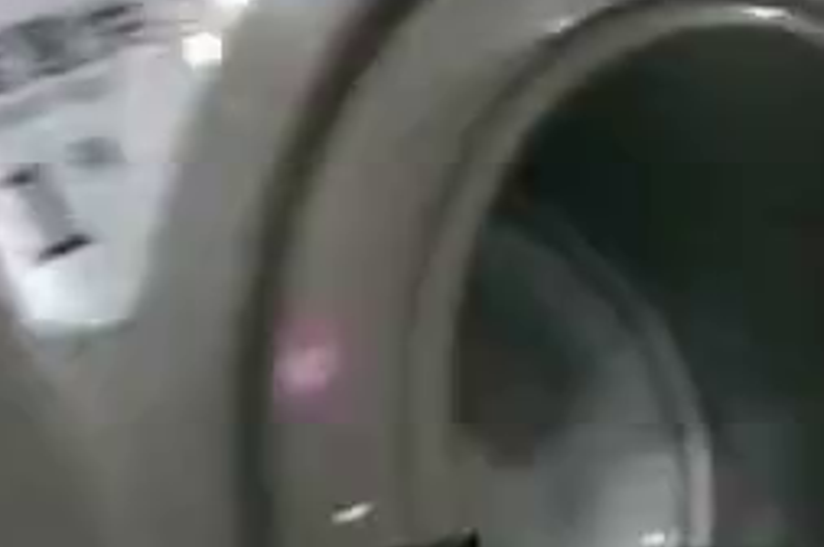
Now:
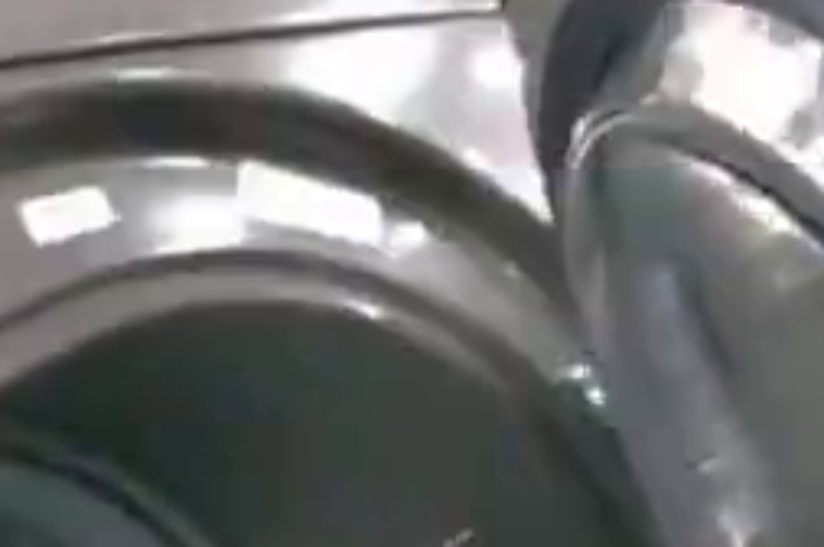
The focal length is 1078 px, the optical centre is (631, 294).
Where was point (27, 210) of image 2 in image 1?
out of view
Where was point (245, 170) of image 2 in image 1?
out of view
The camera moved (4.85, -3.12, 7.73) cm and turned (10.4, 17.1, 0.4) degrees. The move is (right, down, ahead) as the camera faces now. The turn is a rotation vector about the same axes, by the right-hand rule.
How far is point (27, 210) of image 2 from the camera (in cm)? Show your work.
Match in image 1: out of view, so can't triangulate
Estimated depth ≈ 37.4 cm
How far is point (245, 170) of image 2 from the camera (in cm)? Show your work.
Match in image 1: out of view, so can't triangulate
Estimated depth ≈ 44.6 cm
